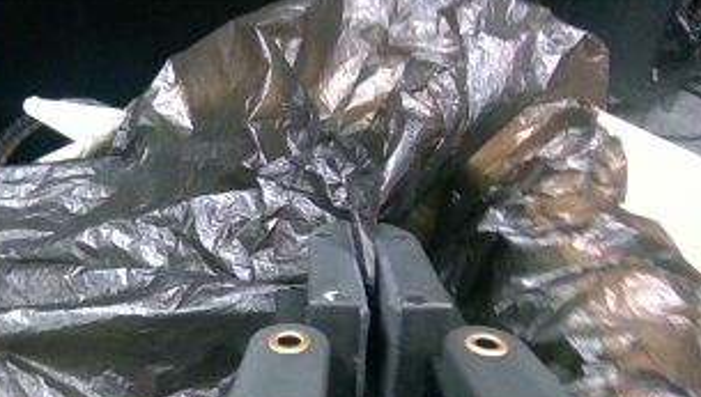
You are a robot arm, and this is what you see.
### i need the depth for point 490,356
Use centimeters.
It's about 7 centimeters away.

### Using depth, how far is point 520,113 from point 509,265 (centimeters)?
5 centimeters

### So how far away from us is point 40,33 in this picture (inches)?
Looks like 28 inches.

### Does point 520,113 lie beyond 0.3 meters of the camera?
no

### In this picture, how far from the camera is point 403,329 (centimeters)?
About 8 centimeters.

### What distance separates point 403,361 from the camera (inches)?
3 inches.

